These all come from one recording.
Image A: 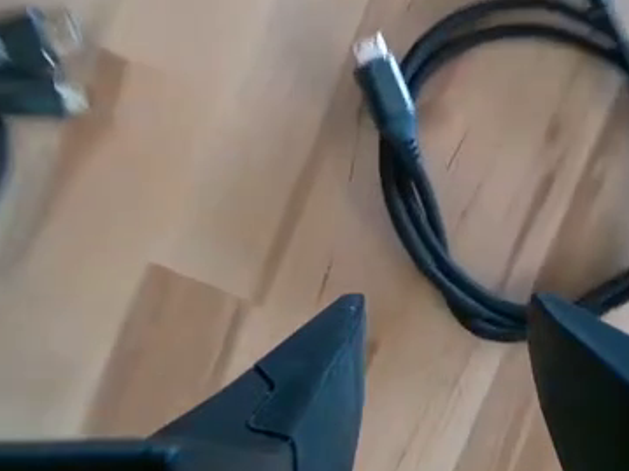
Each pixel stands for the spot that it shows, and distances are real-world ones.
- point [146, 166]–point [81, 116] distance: 1 inch
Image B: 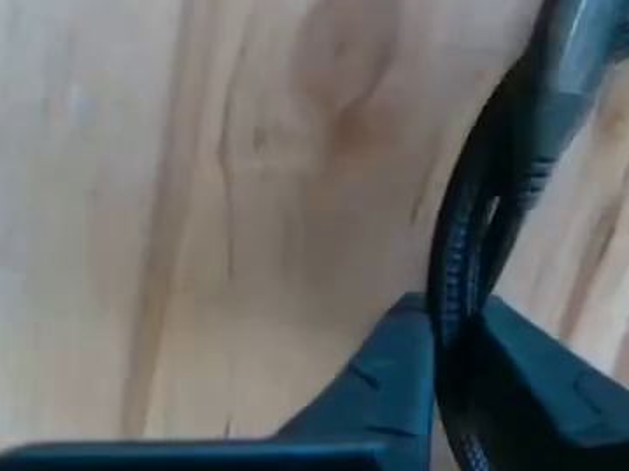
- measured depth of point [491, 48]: 4 inches
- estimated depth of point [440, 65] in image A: 8 inches
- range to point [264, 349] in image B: 5 inches
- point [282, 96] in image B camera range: 4 inches
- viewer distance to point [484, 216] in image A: 8 inches
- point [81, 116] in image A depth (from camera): 9 inches
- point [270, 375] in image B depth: 5 inches
